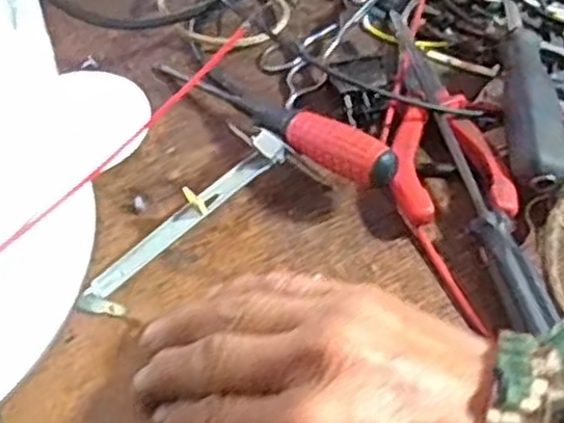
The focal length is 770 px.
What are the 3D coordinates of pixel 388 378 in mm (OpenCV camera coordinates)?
(34, 53, 254)

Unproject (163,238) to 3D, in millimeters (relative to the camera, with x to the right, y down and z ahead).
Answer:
(-56, 12, 364)

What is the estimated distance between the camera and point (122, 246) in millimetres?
371

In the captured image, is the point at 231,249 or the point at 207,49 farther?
the point at 207,49

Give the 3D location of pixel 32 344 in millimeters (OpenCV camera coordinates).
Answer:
(-108, 57, 335)

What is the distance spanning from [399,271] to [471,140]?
80 millimetres

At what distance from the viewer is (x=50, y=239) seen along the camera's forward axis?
14.64 inches

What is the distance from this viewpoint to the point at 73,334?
0.34m

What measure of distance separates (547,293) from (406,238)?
6.9 cm

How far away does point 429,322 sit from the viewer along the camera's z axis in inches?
11.26

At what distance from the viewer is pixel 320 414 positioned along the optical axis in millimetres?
245

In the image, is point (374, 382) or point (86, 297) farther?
point (86, 297)

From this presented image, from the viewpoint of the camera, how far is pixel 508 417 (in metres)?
0.25

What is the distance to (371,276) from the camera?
36.0cm

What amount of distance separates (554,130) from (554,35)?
3.40 inches

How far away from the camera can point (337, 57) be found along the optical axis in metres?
0.46

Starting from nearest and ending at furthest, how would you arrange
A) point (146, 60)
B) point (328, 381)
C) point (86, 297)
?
point (328, 381)
point (86, 297)
point (146, 60)

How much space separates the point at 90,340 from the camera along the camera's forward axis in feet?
1.11

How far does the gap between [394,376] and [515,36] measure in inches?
9.08

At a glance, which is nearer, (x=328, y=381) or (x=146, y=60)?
(x=328, y=381)

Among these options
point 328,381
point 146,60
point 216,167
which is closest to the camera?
point 328,381

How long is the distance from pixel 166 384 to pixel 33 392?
6.4 cm

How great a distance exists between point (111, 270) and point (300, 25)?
0.21m
